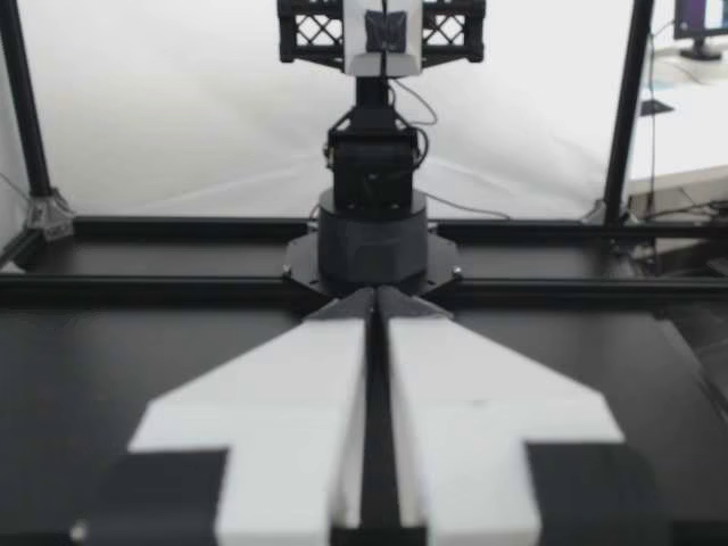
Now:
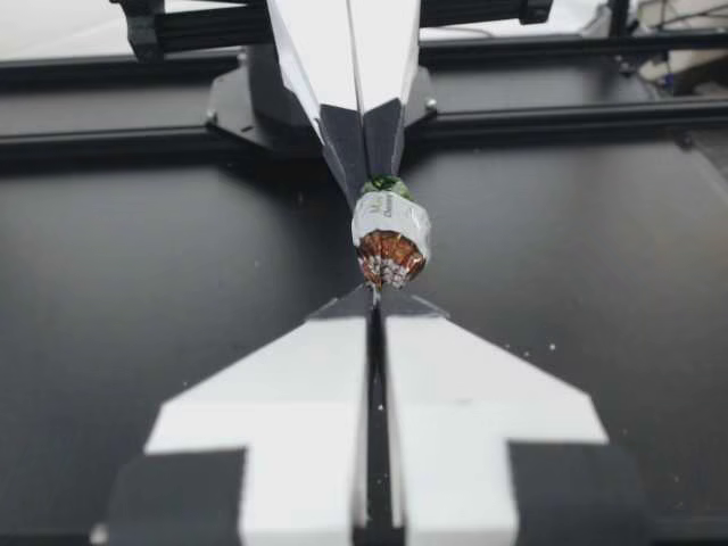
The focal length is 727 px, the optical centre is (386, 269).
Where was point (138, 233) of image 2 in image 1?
[227, 357]
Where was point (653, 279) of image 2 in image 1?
[625, 417]
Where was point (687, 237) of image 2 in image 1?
[655, 387]
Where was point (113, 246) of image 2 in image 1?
[208, 365]
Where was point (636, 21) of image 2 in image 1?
[626, 213]
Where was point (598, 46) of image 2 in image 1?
[595, 231]
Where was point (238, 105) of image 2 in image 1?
[307, 262]
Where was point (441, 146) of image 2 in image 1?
[465, 304]
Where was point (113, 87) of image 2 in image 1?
[206, 241]
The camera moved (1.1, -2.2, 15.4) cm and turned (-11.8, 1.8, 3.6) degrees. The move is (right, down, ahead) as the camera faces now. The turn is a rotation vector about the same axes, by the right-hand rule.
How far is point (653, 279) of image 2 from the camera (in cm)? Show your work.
In image 1: (625, 417)
Lens distortion: small
With the camera's turn undone = (625, 417) rotated by (11.8, -1.8, -3.6) degrees = (600, 251)
Parallax in x = 600 - 653 = -53 px
Pixels from centre = 600 - 386 = 214 px
Depth = (focal length * move right - pixels from centre * move ahead) / parallax = (727 * 1.1 - 214 * 15.4) / (-53) = (799.7 - 3295.6) / (-53) = -2495.9 / (-53) = 47.1 cm
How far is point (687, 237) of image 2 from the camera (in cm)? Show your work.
In image 1: (655, 387)
Lens distortion: small
With the camera's turn undone = (655, 387) rotated by (11.8, -1.8, -3.6) degrees = (629, 220)
Parallax in x = 629 - 687 = -58 px
Pixels from centre = 629 - 386 = 243 px
Depth = (focal length * move right - pixels from centre * move ahead) / parallax = (727 * 1.1 - 243 * 15.4) / (-58) = (799.7 - 3742.2) / (-58) = -2942.5 / (-58) = 50.7 cm
